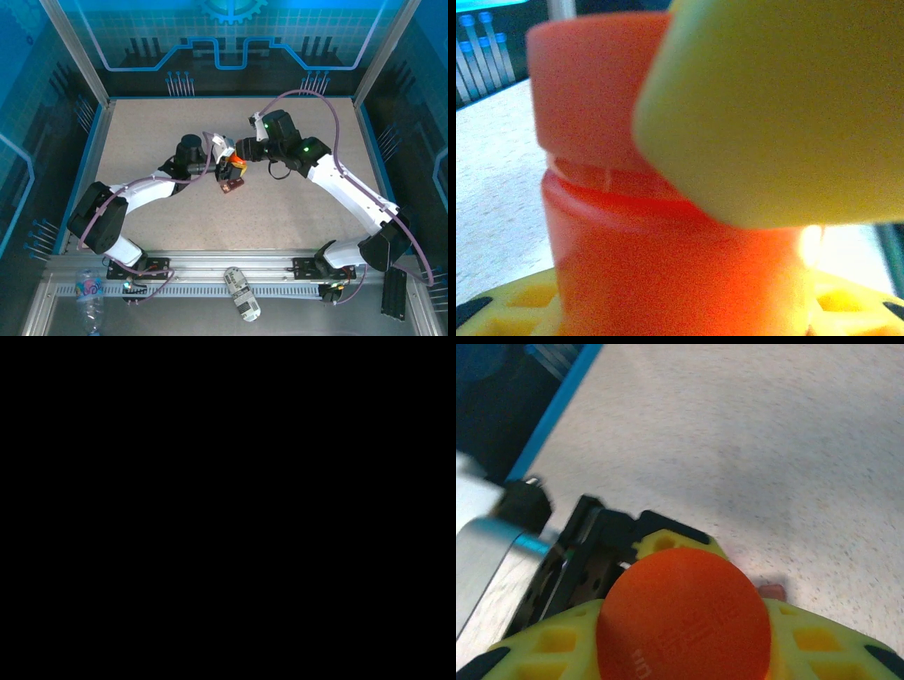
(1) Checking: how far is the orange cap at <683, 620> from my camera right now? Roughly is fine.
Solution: About 7 centimetres.
